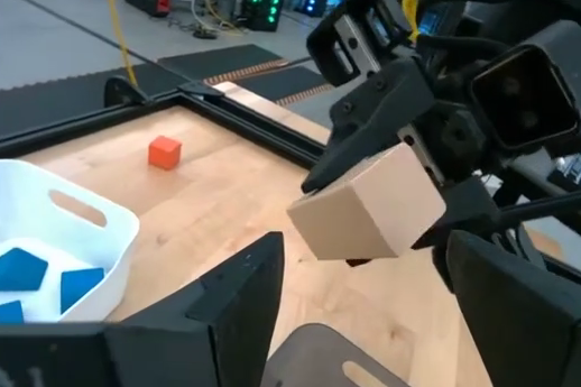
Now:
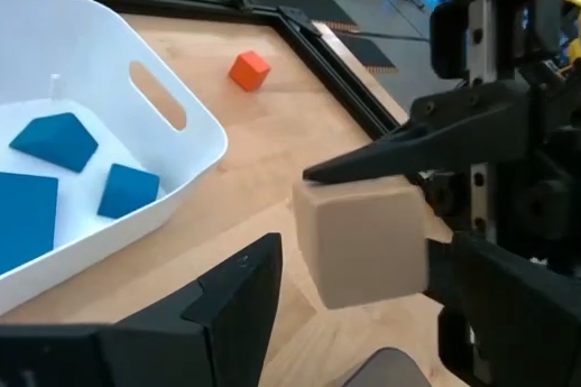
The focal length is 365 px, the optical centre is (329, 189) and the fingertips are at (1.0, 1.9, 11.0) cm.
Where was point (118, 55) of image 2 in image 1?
[35, 191]
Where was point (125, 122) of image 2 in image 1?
[62, 236]
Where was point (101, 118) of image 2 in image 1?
[43, 240]
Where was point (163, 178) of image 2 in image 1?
[105, 268]
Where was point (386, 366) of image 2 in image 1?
[312, 339]
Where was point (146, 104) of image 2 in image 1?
[73, 218]
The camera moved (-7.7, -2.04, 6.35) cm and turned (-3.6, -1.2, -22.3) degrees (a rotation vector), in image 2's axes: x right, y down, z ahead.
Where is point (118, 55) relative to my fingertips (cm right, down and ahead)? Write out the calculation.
In image 1: (35, 191)
Lens distortion: small
Corrected for the turn = (35, 191) rotated by (3.6, 1.2, 22.3) degrees = (69, 59)
Disparity in x = 69 - 118 = -49 px
Pixels from centre = 69 - 329 = -260 px
Depth = (focal length * move right - pixels from centre * move ahead) / disparity = (365 * (-7.7) - (-260) * 6.35) / (-49) = (-2810.5 - (-1651)) / (-49) = -1159.5 / (-49) = 23.7 cm
Right of the camera ~ -13.9 cm
Down from the camera ~ -8.8 cm
From the fingertips = (right, down, depth) - fingertips = (-13.9, -8.8, 23.7) - (1.0, 1.9, 11.0) = (-14.9, -10.7, 12.7) cm
Between the fingers? no
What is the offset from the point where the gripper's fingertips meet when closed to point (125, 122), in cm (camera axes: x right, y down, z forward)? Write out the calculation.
In image 1: (62, 236)
Lens distortion: small
Corrected for the turn = (62, 236) rotated by (3.6, 1.2, 22.3) degrees = (79, 111)
Disparity in x = 79 - 125 = -46 px
Pixels from centre = 79 - 329 = -250 px
Depth = (focal length * move right - pixels from centre * move ahead) / disparity = (365 * (-7.7) - (-250) * 6.35) / (-46) = (-2810.5 - (-1587.5)) / (-46) = -1223 / (-46) = 26.6 cm
Right of the camera ~ -15.1 cm
Down from the camera ~ -4.9 cm
From the fingertips = (right, down, depth) - fingertips = (-15.1, -4.9, 26.6) - (1.0, 1.9, 11.0) = (-16.1, -6.8, 15.6) cm
Between the fingers? no
